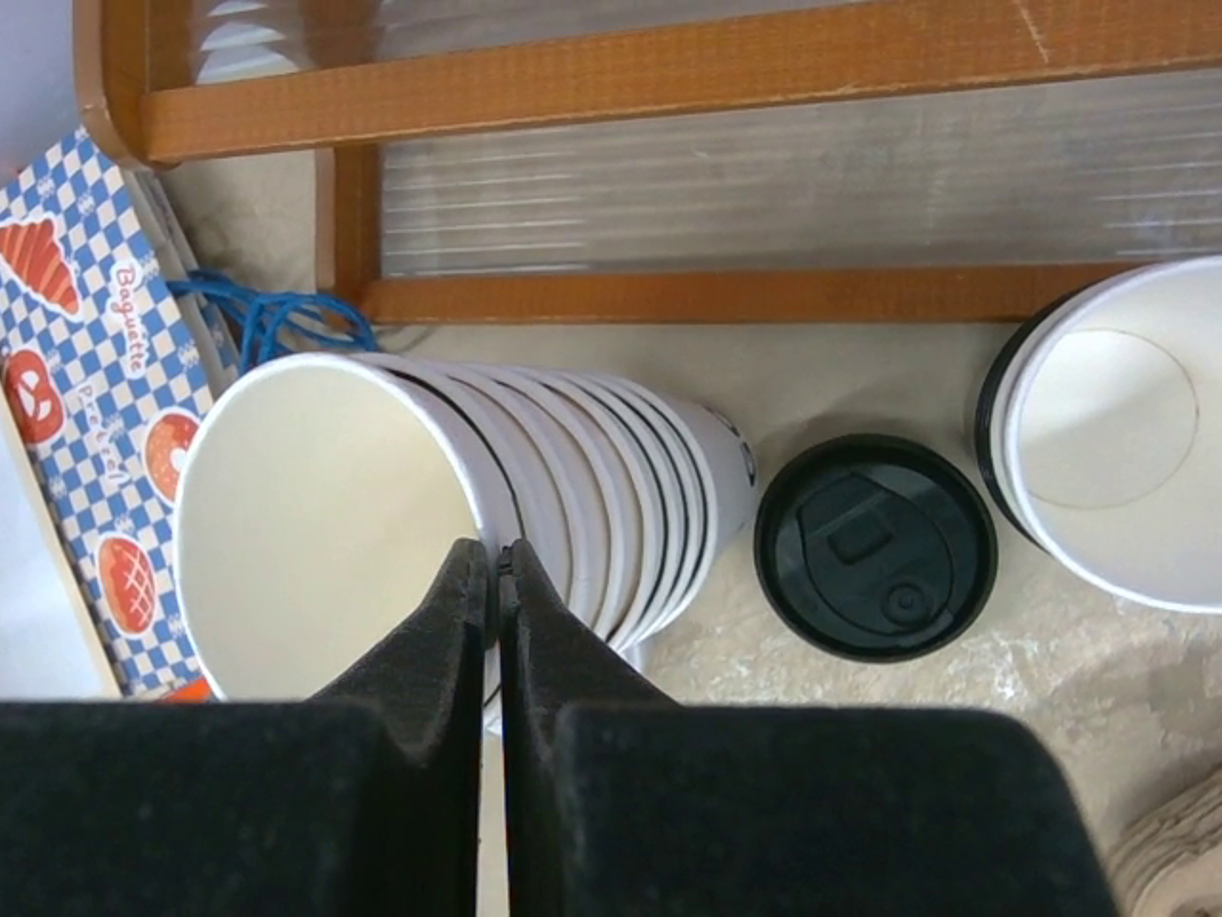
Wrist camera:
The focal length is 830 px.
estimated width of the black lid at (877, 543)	0.088 m
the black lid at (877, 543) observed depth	0.313 m
